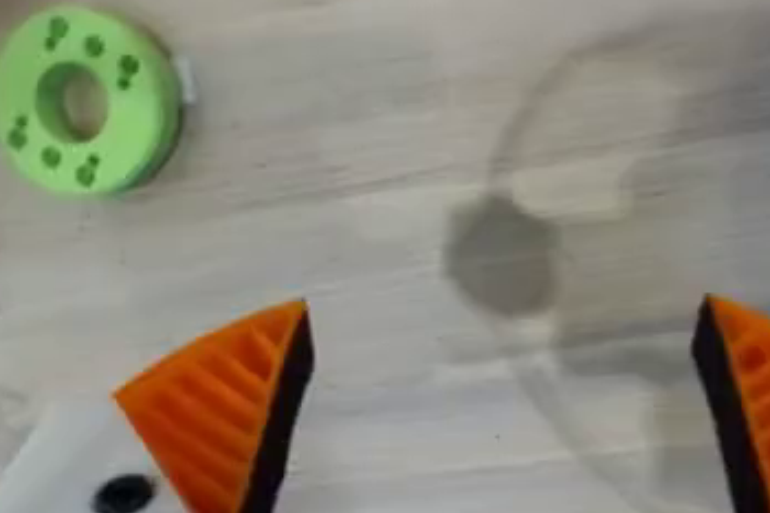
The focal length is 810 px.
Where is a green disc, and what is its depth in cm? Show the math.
Pixel: (73, 51)
Opposite edges: (88, 9), (88, 194)
Size in the image = 194 - 9 = 185 px
Physical size ≈ 8.6 cm
Distance = focal length × physical size / size in the image = 810 × 8.6 / 185 = 37.7 cm
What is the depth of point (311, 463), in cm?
42.1
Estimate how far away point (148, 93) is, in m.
0.38
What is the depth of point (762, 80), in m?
0.36
